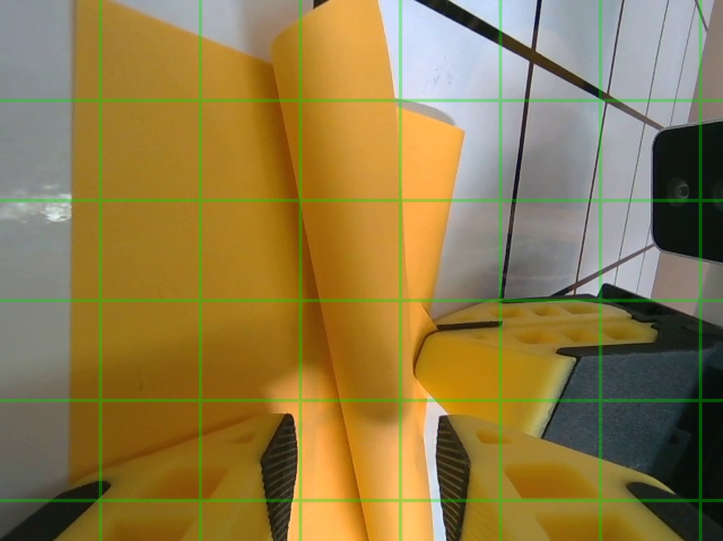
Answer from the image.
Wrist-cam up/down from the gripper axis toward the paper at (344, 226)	up
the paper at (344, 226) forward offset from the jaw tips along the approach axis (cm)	0.9
